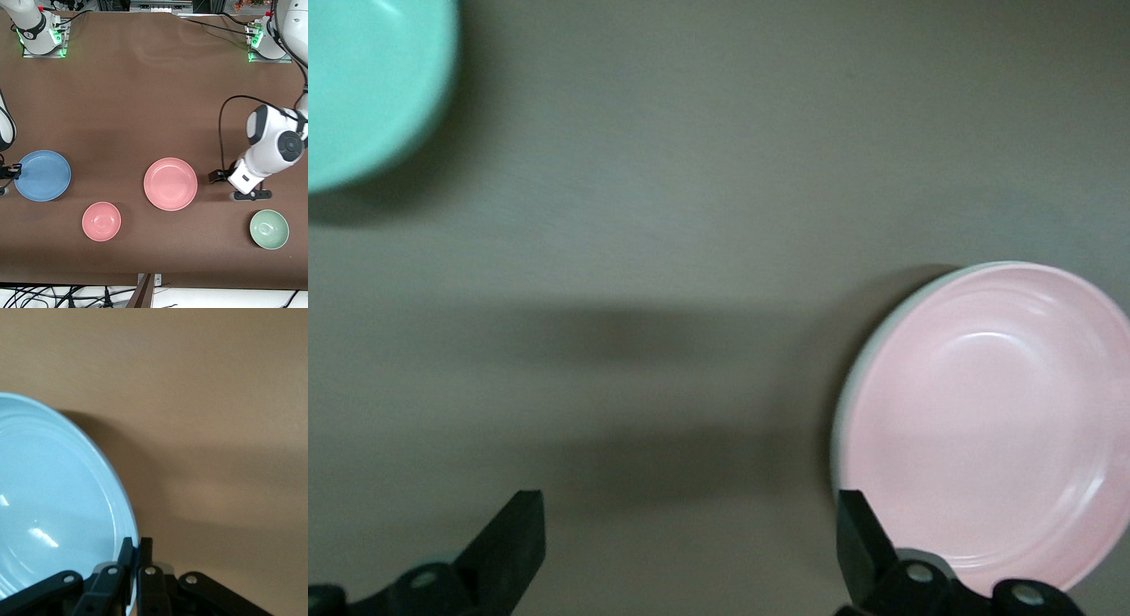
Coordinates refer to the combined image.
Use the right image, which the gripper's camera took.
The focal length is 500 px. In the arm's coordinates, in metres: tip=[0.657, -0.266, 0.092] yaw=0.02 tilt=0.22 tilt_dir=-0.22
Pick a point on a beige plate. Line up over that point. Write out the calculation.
Beige plate: at (847, 399)
Where the gripper would land: (664, 410)
Error right in the image ≈ 0.096 m
Error up in the image ≈ 0.001 m
Image right, in the arm's axes = (cos(yaw), sin(yaw)) = (cos(0.02), sin(0.02)) = (1.000, 0.020)
Image up, in the arm's axes = (-sin(yaw), cos(yaw)) = (-0.020, 1.000)
Move = error right × image right + error up × image up = 0.096 × (1.000, 0.020) + 0.001 × (-0.020, 1.000) = (0.096, 0.003) m
Target = tip + move = (0.657, -0.266) + (0.096, 0.003) = (0.753, -0.263) m
Length of the move = √(0.096² + 0.003²) = 0.096 m
Lined up to begin with (within 0.02 m)? 0.096 ≥ 0.02, so no
